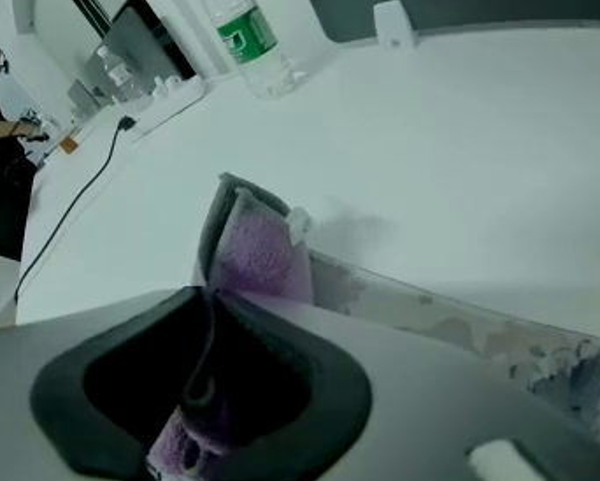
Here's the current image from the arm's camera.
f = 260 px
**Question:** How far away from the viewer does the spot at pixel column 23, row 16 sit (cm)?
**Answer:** Roughly 77.7 cm

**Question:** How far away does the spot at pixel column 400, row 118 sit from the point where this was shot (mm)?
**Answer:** Roughly 217 mm

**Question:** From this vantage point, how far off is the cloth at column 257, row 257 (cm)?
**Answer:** Roughly 11.7 cm

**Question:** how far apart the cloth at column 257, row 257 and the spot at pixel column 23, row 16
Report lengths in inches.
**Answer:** Roughly 104.2 in

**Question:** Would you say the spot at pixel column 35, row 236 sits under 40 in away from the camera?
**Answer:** Yes

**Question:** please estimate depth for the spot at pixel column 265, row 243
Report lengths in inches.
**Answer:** Roughly 4.7 in

